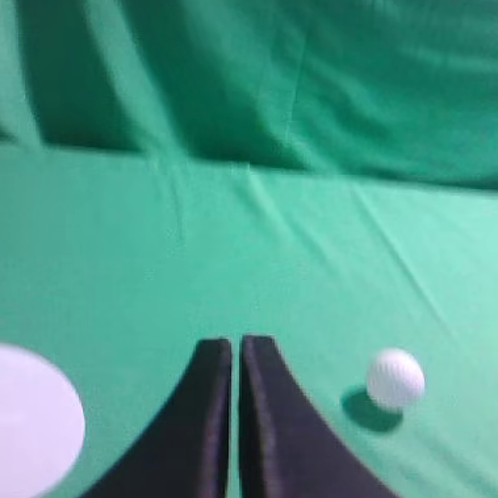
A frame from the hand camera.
Turning the image 90 degrees clockwise, in which half would the white dimpled ball land, top or bottom?
bottom
Which way should the white dimpled ball slide to reach the nearer side edge of the photo, right or left?
right
